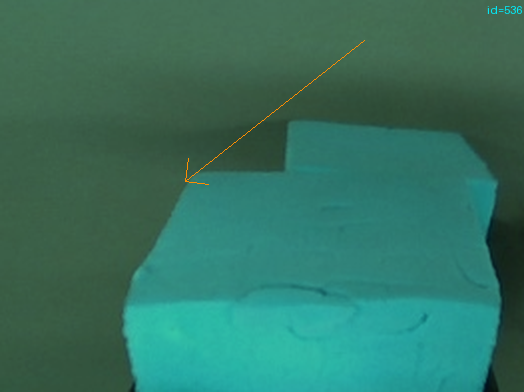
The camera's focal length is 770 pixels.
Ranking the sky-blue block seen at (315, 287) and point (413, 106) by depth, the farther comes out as point (413, 106).
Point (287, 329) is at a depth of 13.6cm.
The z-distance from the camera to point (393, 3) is 25.7cm.
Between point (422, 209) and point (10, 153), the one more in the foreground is point (422, 209).
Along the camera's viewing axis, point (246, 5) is 26.0cm out.
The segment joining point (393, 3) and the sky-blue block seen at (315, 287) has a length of 14.9cm.
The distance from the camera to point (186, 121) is 27.5cm.
